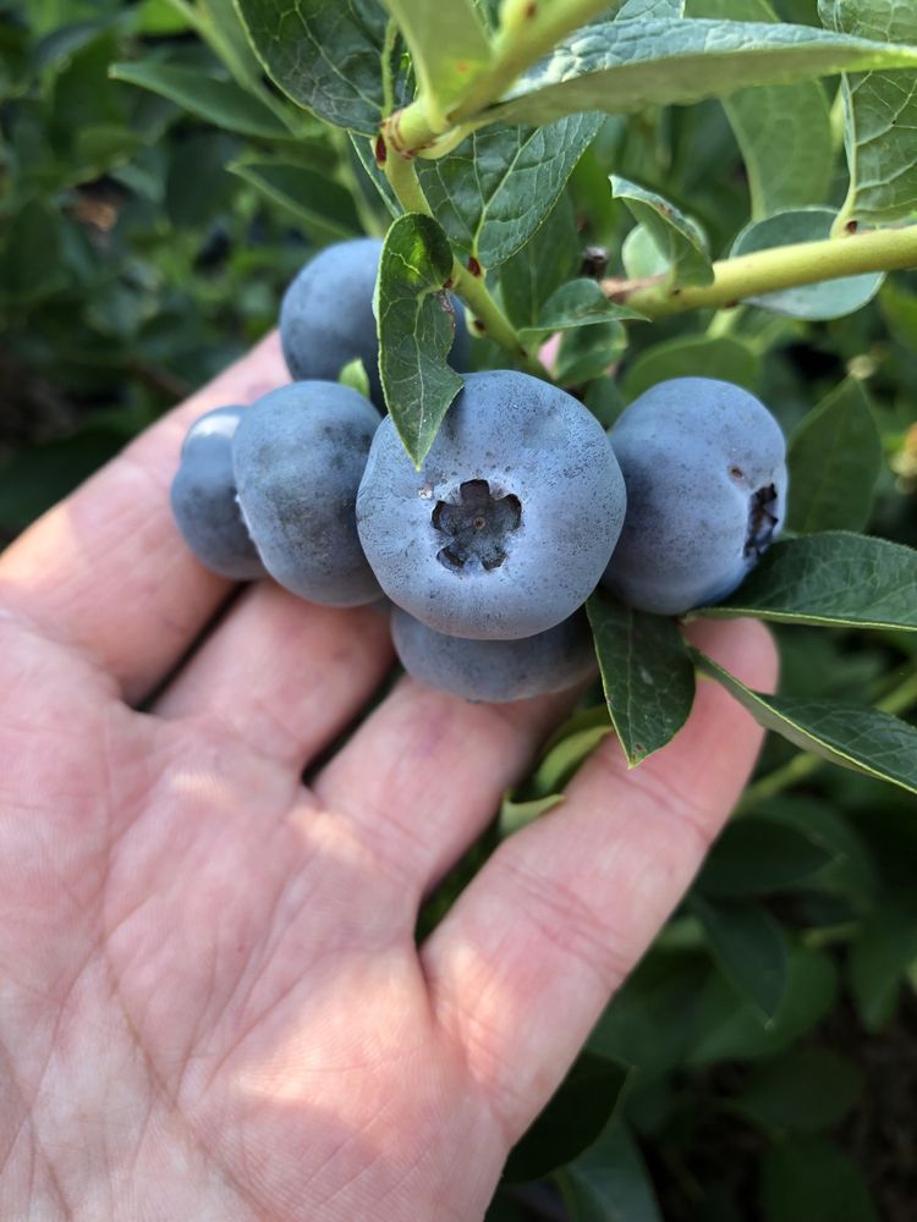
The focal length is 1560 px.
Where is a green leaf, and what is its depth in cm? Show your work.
Position in the image: (415, 330)
Edge pixels: (412, 213), (419, 464)
Span in the image = sqrt((419 - 412)**2 + (464 - 213)**2) = 251 px
Actual span ~ 2.2 cm
Distance = focal length * actual span / span in the image = 1560 * 2.2 / 251 = 13.7 cm
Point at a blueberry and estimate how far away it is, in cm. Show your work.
Position in the image: (494, 510)
Edge pixels: (394, 600), (597, 422)
Span in the image = sqrt((597 - 394)**2 + (600 - 422)**2) = 270 px
Actual span ~ 2.5 cm
Distance = focal length * actual span / span in the image = 1560 * 2.5 / 270 = 14.4 cm
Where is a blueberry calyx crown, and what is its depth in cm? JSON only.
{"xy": [476, 526], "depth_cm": 14.4}
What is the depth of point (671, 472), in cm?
15.5
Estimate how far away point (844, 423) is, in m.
0.193
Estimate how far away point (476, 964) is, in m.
0.199
